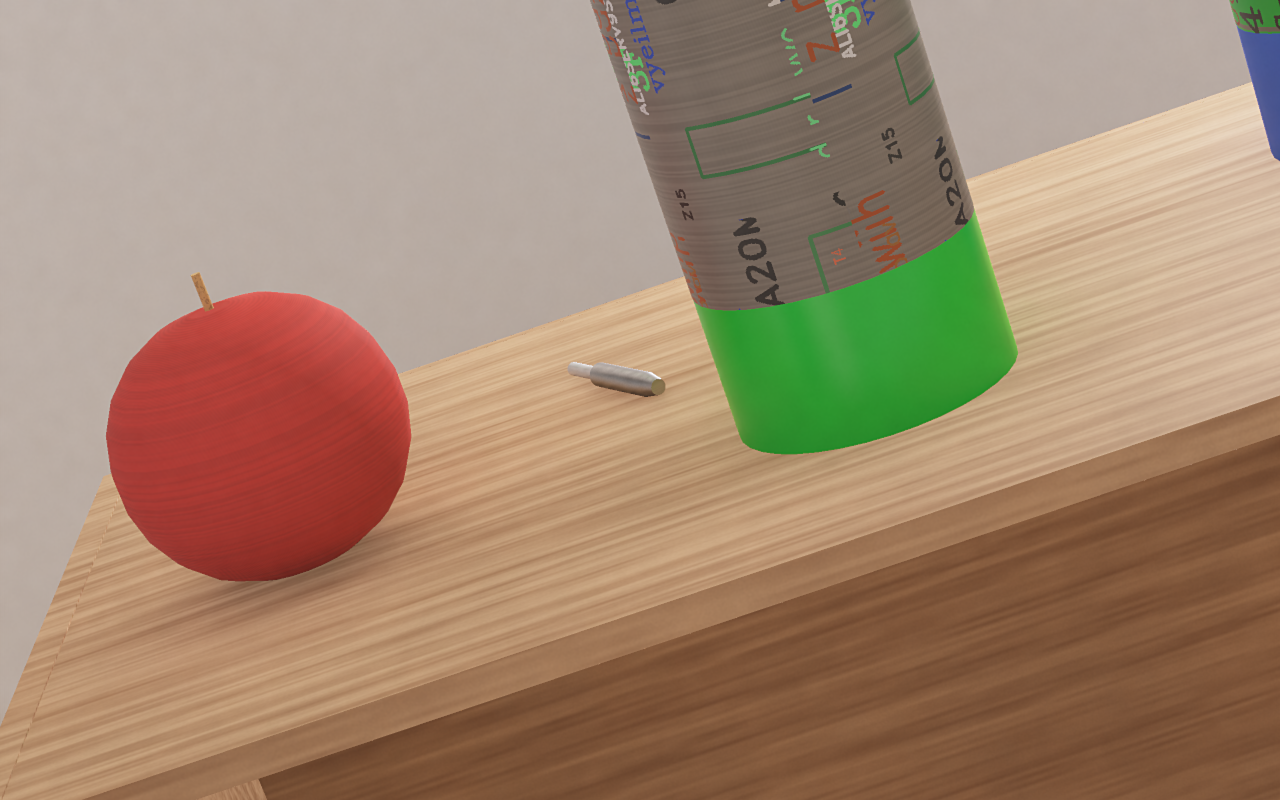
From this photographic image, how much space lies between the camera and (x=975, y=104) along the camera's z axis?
200.33 inches

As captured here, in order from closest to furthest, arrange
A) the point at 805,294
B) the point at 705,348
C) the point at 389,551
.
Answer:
the point at 805,294 → the point at 389,551 → the point at 705,348

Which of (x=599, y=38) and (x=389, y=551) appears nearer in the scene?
(x=389, y=551)

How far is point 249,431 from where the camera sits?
27.70 inches

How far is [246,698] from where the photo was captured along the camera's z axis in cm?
66.9

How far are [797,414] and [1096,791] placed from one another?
31.4cm

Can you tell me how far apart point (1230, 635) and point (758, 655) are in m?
0.160

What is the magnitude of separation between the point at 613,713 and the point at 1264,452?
0.768 ft

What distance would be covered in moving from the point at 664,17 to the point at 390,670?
168mm

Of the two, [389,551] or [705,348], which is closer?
[389,551]

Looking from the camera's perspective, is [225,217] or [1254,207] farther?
[225,217]

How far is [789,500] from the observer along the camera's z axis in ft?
2.208

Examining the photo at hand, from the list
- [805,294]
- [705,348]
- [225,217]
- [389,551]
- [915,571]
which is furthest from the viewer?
[225,217]

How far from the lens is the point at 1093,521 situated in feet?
3.048

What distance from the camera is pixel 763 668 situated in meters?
0.937

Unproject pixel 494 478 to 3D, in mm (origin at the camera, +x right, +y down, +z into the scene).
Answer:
(-40, 22, 767)

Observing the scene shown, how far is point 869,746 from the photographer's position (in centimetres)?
94.7

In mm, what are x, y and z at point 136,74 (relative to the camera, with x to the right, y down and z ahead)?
(-857, -554, 4742)

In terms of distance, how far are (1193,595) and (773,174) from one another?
12.99 inches

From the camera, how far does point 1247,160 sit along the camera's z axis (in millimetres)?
813

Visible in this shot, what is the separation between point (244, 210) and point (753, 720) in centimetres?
403.9

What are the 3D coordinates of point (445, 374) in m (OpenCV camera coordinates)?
(-0.062, -0.008, 0.885)

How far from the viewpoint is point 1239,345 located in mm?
670
